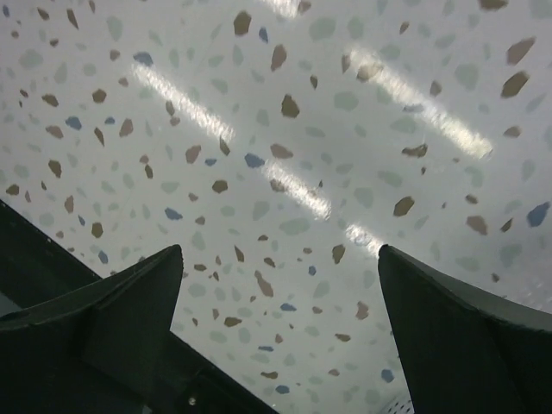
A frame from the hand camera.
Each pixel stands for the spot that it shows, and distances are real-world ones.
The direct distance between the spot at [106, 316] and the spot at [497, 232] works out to 295 millimetres.
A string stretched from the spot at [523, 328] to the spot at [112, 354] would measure 96 millimetres.
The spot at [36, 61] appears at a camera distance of 327 millimetres.
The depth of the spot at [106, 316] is 86 millimetres.
